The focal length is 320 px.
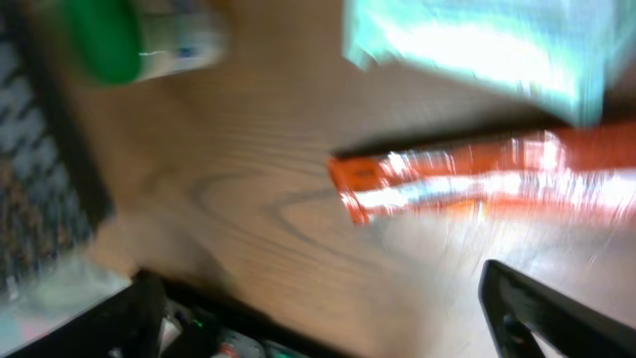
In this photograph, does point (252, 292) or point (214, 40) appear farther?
point (252, 292)

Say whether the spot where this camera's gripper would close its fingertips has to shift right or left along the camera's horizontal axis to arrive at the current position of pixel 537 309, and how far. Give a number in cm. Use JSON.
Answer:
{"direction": "right", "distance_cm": 5.1}

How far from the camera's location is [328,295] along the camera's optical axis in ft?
0.990

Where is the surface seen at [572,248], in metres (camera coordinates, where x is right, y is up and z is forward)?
(0.140, -0.038, 0.173)

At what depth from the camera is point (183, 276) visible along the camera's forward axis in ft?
1.491

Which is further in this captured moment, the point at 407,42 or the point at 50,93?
the point at 50,93

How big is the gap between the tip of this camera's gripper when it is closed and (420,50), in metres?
0.120

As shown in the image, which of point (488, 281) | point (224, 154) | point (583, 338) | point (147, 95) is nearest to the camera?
point (583, 338)

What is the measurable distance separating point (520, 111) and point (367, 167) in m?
0.089

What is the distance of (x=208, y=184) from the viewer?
32.6 cm

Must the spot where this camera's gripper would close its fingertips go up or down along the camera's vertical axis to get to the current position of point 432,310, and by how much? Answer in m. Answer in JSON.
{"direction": "down", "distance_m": 0.066}

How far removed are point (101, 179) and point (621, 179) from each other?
0.546 m

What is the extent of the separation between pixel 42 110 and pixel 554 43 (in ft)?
1.645

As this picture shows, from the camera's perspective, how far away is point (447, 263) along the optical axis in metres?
0.218

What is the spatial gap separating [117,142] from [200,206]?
0.142 m

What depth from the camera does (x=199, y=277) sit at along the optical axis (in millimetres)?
429

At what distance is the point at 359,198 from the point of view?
21.7 cm

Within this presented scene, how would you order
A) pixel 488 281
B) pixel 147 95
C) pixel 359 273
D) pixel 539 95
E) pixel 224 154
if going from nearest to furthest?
1. pixel 488 281
2. pixel 539 95
3. pixel 359 273
4. pixel 224 154
5. pixel 147 95

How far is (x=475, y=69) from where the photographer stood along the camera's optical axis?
5.61 inches

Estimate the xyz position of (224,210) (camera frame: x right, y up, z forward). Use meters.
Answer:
(-0.093, -0.033, 0.331)

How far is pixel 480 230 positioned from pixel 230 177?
21.3 cm

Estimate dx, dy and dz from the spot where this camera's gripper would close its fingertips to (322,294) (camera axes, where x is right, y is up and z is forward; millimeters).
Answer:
(7, -76, 211)

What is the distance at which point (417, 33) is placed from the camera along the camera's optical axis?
0.480ft

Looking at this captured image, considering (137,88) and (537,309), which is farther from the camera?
(137,88)

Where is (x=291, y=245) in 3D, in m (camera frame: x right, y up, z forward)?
(-0.022, -0.062, 0.298)

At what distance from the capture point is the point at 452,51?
142mm

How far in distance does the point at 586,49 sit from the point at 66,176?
54.6cm
